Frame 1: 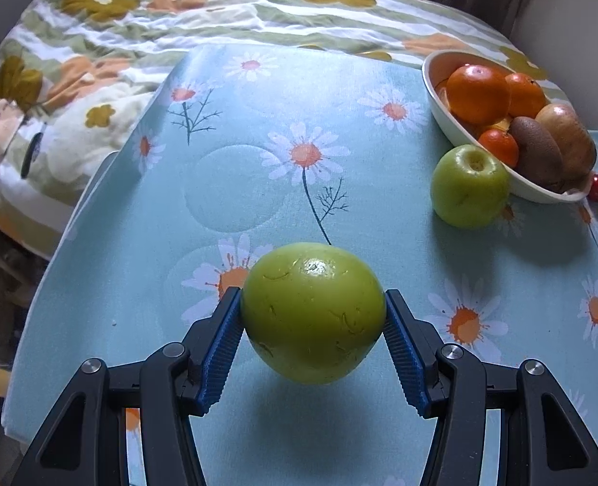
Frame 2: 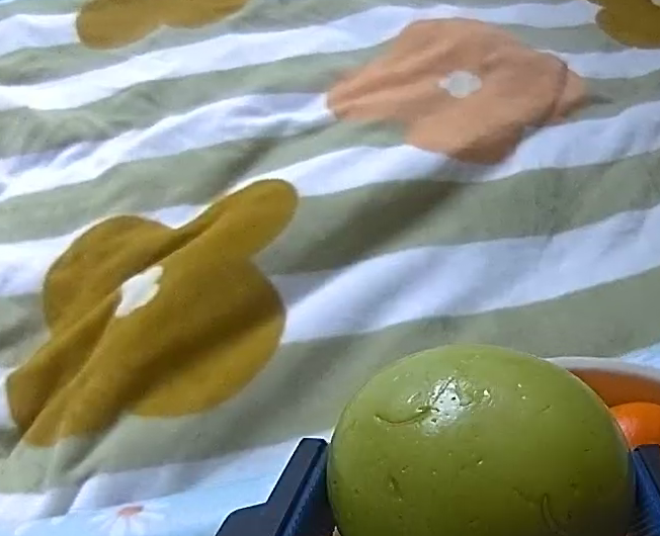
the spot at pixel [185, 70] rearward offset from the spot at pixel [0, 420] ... 24.8 centimetres
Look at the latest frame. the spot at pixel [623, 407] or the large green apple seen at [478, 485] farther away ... The spot at pixel [623, 407]
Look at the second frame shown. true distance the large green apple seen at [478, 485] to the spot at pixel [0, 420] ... 50.6 centimetres
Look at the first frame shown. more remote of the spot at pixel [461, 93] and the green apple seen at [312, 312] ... The spot at pixel [461, 93]
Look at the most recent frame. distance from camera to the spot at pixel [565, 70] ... 68.5 centimetres
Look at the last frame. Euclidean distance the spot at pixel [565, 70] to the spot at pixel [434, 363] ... 68.6 centimetres
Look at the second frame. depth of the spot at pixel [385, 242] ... 53.7 centimetres
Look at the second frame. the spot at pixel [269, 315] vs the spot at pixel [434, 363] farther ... The spot at pixel [269, 315]
